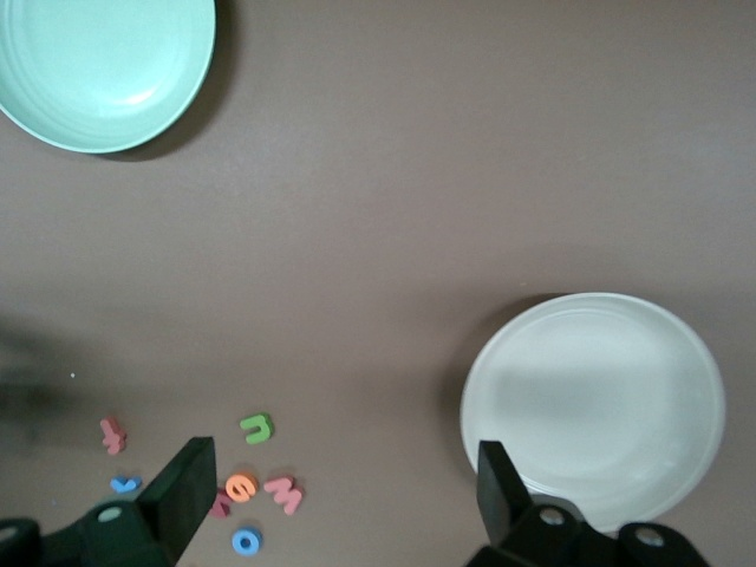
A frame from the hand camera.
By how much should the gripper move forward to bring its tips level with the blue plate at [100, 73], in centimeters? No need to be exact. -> 23 cm ahead.
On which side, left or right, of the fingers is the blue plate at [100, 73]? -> It's left for the blue plate at [100, 73].
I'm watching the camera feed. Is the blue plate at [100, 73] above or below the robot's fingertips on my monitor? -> The blue plate at [100, 73] appears above the robot's fingertips in the photo.
